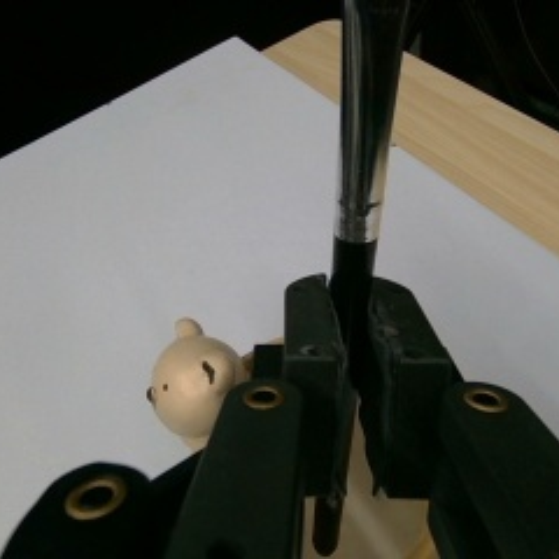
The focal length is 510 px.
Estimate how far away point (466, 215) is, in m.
0.275
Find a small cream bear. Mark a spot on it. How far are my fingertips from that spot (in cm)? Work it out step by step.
Where the fingertips would meet: at (332, 308), depth ~ 11.2 cm
Small cream bear: at (199, 369), depth ~ 12.7 cm
Forward = object depth - fingertip depth = 12.7 - 11.2 = 1.5 cm
Right of the fingertips ~ -3.2 cm
Down from the fingertips ~ 1.6 cm
Straight-line distance = sqrt(forward**2 + right**2 + down**2) = sqrt(1.5**2 + (-3.2)**2 + 1.6**2) = 3.9 cm
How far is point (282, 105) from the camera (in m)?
0.361
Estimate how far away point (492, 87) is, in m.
1.219
